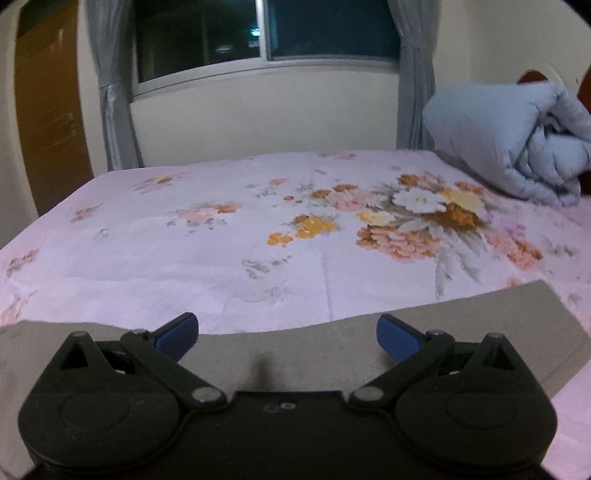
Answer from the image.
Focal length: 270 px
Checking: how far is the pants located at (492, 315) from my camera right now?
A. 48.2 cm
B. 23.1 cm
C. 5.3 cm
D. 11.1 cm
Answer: B. 23.1 cm
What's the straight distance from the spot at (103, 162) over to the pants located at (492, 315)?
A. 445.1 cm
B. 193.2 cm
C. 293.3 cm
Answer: B. 193.2 cm
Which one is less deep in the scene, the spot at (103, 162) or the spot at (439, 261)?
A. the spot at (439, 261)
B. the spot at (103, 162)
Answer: A. the spot at (439, 261)
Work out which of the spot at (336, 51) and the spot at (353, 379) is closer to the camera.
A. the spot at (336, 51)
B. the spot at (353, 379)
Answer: B. the spot at (353, 379)
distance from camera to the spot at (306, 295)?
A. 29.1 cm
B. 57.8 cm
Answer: A. 29.1 cm
